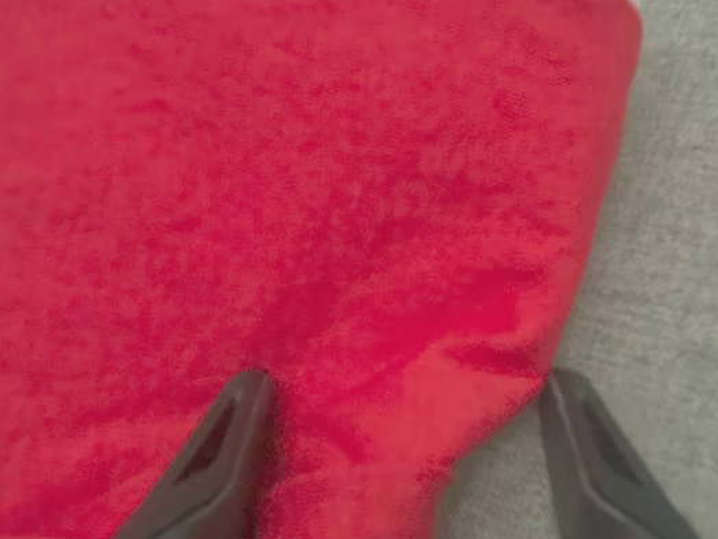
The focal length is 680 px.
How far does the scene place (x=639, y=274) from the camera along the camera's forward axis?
0.098 m

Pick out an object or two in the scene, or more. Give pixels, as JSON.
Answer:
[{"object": "red cloth", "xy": [66, 163]}]

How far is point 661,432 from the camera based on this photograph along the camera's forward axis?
3.27 inches

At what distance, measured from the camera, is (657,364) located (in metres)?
0.089

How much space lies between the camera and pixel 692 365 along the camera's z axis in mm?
87

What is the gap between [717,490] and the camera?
77mm

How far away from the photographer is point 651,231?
10.3 centimetres
